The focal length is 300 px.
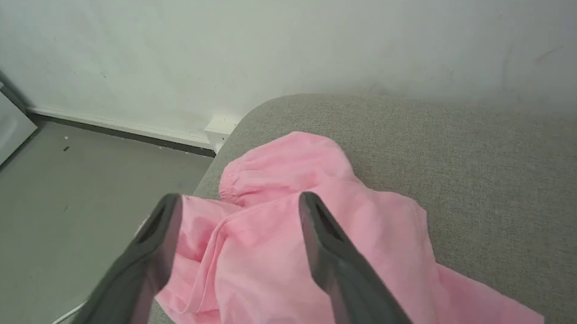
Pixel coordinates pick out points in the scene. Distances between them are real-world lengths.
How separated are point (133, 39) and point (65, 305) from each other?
0.625 m

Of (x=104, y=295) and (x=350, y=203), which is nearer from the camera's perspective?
(x=104, y=295)

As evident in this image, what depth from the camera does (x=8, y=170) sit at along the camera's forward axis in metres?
0.962

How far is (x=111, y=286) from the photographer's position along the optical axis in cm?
6.2

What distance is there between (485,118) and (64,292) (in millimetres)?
881

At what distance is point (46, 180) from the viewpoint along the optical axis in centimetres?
88.8

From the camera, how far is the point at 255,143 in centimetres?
36.0

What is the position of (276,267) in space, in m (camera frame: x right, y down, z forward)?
(-0.009, 0.068, 0.192)

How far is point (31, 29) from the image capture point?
627 mm

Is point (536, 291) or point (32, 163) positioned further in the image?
point (32, 163)

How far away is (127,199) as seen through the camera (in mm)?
779

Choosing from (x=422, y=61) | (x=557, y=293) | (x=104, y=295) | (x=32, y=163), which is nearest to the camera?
(x=104, y=295)

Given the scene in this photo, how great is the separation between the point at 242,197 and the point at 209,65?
382 millimetres

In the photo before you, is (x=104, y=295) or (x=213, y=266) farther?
(x=213, y=266)

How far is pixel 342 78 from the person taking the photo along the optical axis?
0.490 m

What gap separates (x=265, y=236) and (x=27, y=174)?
1.154 metres

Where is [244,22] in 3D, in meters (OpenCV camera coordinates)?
(-0.069, -0.218, 0.453)

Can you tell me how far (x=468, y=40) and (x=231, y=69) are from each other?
36.7cm

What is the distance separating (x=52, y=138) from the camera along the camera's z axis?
40.51 inches

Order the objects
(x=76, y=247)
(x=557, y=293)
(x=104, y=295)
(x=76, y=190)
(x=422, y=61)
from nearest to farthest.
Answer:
(x=104, y=295), (x=557, y=293), (x=422, y=61), (x=76, y=247), (x=76, y=190)

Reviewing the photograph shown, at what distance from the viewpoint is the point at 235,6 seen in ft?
1.430

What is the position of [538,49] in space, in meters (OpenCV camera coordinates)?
(0.290, -0.132, 0.365)

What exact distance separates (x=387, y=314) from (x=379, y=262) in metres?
0.124
